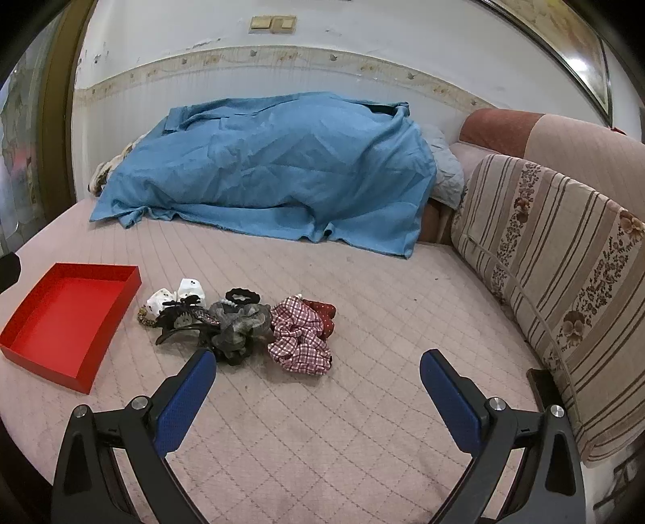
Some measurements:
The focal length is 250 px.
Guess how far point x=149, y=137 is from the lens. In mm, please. 641 mm
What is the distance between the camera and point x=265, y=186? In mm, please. 571 mm
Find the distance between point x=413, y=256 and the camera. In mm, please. 592 mm
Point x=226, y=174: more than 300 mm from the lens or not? yes
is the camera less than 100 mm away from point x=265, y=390 no
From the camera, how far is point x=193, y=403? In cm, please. 7.9 cm
